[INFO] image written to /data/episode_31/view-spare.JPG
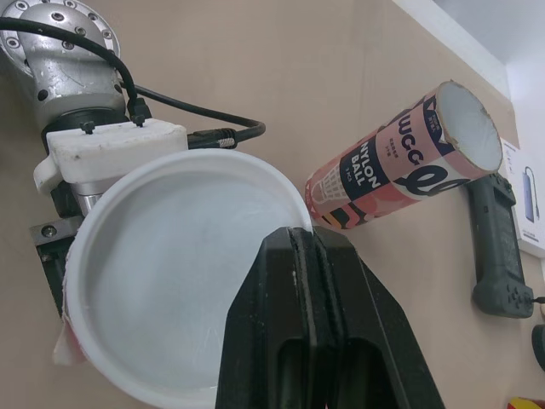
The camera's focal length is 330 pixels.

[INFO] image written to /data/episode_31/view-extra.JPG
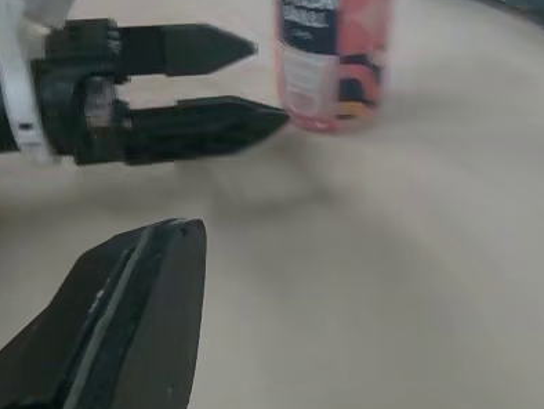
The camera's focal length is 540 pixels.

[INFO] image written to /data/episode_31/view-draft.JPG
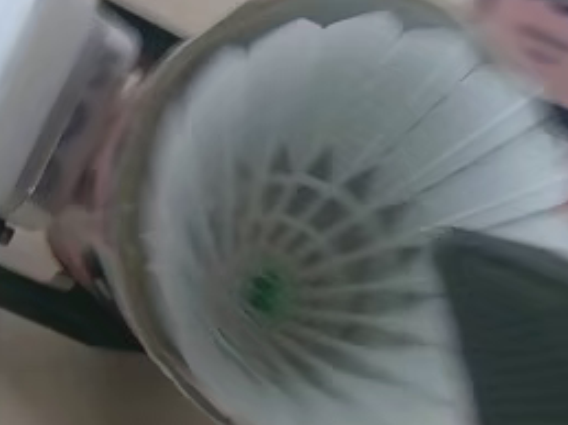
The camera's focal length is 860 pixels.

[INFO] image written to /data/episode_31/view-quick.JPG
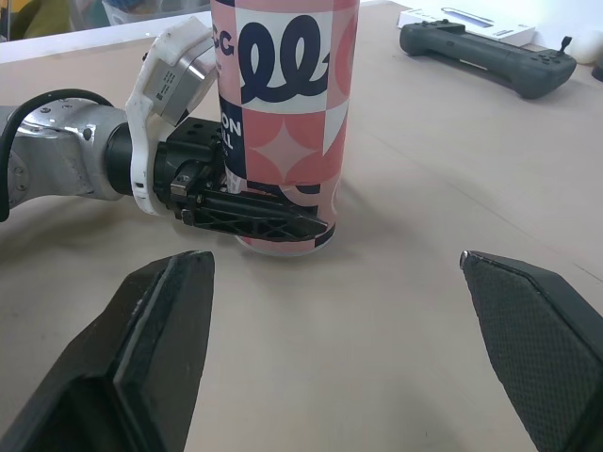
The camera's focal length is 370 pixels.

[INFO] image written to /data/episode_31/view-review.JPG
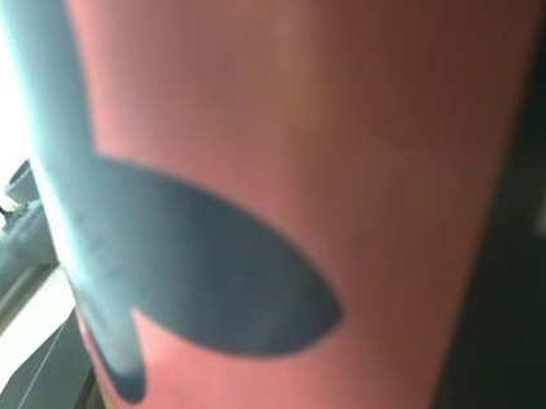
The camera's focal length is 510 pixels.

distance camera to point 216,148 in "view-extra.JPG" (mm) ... 248
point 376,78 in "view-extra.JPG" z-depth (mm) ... 315
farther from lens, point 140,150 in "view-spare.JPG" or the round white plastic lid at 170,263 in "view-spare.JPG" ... point 140,150 in "view-spare.JPG"
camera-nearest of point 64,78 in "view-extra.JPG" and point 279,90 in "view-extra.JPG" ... point 64,78 in "view-extra.JPG"
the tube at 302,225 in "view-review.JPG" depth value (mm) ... 43
